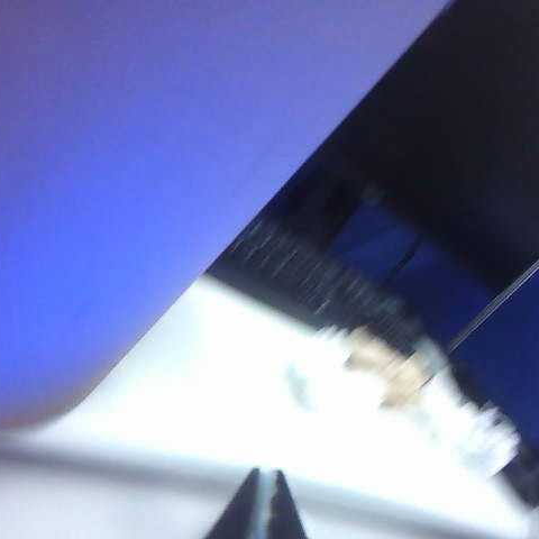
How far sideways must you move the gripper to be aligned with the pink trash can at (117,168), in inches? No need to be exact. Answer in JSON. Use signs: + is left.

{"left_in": 2}

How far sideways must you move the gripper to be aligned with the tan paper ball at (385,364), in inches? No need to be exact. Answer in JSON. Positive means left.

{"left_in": -3}

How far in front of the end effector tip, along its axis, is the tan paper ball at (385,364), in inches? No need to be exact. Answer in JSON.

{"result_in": 14}

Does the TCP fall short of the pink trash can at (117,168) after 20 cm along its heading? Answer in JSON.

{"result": false}

